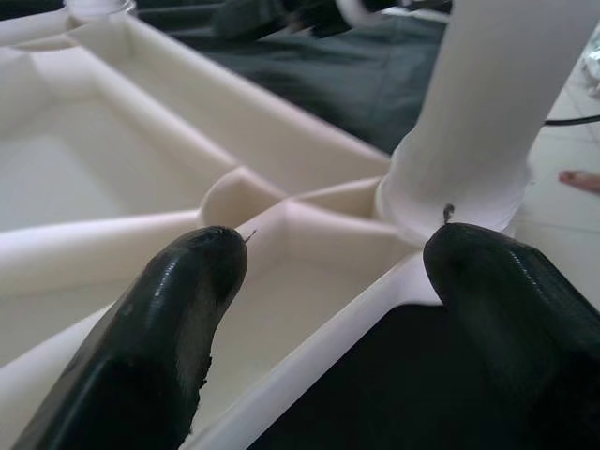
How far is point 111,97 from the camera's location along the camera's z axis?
246mm

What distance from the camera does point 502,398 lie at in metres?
0.069

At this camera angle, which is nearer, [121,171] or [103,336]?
[103,336]

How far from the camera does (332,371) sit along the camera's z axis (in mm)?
137

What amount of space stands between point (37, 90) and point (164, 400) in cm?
27.3

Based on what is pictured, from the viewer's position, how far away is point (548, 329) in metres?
0.060

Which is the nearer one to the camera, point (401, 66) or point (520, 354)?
point (520, 354)

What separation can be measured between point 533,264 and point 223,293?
0.208 ft

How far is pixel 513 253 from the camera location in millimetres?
73

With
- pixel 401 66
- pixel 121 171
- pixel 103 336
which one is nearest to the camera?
pixel 103 336

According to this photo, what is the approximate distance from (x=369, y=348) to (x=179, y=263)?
94 millimetres

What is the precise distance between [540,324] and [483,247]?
0.070ft

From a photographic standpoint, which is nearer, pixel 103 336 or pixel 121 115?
pixel 103 336

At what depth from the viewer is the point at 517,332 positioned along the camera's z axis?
66 mm

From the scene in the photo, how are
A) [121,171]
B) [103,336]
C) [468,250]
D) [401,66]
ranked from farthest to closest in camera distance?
[401,66] → [121,171] → [468,250] → [103,336]

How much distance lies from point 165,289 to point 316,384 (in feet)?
0.286

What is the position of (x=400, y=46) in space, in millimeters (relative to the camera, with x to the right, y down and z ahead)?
(89, -159, 344)

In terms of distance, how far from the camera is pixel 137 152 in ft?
0.703

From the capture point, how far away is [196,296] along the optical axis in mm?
70

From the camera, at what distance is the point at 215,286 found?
0.082m

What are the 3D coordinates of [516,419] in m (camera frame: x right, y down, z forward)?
(0.038, 0.035, 0.066)

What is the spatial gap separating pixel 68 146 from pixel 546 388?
24.6 cm

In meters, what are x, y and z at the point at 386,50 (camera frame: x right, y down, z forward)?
(0.075, -0.154, 0.339)
